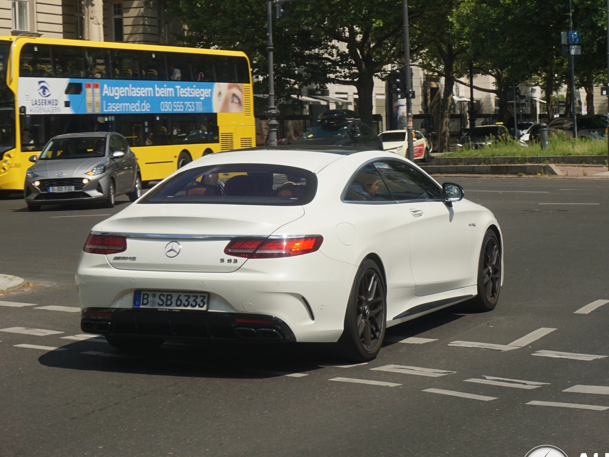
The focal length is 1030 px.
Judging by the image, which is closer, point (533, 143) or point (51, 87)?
point (51, 87)

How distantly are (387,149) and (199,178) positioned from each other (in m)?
32.2

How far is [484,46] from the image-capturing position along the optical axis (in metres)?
43.8

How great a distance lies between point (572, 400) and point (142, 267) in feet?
8.40

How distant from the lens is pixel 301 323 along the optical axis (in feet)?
19.6

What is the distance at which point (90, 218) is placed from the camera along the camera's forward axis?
18.5 m

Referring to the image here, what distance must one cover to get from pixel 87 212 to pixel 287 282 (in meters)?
15.0

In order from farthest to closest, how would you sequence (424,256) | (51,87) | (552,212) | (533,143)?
(533,143), (51,87), (552,212), (424,256)

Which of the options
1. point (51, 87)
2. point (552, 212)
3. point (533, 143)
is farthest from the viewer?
point (533, 143)

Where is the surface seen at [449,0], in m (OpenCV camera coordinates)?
(6.76, -10.61, 48.01)

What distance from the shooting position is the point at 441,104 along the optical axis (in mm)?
56142

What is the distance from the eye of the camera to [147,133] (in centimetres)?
2910

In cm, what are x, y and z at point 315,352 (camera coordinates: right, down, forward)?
(8, 83, 688)

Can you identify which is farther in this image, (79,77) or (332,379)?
(79,77)

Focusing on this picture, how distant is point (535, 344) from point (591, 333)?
593mm

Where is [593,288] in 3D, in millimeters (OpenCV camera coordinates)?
(2653, 551, 9459)

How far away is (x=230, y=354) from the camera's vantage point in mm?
6853

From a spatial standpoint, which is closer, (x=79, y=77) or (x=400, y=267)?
(x=400, y=267)

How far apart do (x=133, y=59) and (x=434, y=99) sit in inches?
1736

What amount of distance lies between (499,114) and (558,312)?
63.2 m

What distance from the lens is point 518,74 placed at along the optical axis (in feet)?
141

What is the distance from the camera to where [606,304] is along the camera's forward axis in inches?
338

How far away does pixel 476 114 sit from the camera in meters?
74.1
